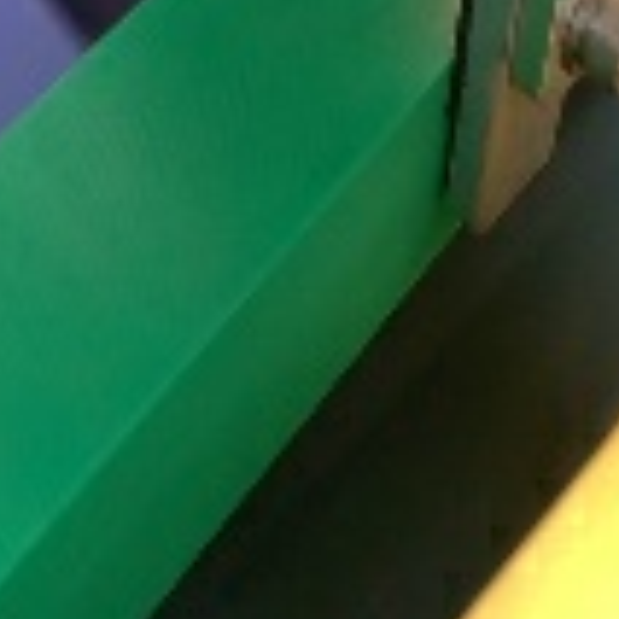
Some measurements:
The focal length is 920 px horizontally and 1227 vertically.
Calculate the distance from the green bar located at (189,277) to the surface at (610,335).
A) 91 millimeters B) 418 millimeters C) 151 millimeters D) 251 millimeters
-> A) 91 millimeters
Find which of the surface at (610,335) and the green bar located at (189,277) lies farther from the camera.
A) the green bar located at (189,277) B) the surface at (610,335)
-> B) the surface at (610,335)
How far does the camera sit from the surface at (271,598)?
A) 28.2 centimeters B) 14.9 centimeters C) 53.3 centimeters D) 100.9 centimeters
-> B) 14.9 centimeters
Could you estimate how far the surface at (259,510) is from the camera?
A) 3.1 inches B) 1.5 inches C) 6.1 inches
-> C) 6.1 inches
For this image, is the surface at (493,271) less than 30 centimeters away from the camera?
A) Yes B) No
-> A) Yes
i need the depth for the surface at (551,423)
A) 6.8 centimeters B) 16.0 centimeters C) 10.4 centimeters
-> B) 16.0 centimeters
